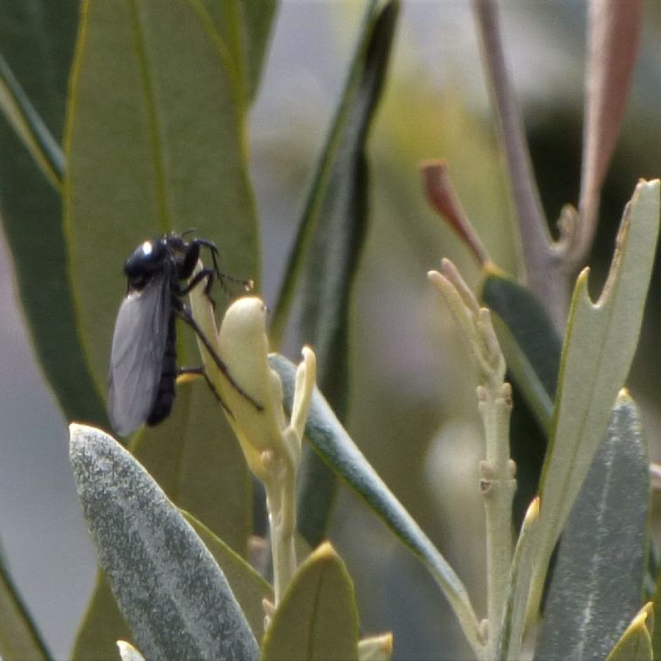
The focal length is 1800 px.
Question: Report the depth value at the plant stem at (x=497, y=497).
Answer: 8.4 centimetres

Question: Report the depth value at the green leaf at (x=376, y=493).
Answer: 9.1 centimetres

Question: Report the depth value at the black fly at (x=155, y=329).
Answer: 10.5 centimetres

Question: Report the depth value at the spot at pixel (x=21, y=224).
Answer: 12.3 centimetres

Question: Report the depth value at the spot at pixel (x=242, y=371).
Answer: 8.1 centimetres

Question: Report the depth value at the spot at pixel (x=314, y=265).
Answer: 12.1 centimetres

